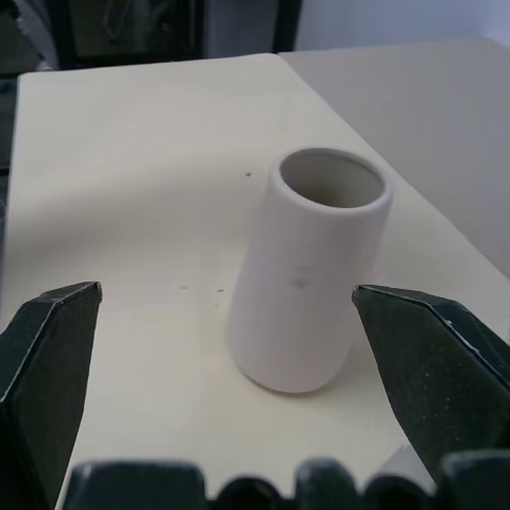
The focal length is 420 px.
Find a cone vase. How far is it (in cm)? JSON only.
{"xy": [306, 270], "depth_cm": 20.3}
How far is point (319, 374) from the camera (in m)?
0.253
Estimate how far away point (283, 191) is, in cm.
19.3
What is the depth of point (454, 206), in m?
0.408
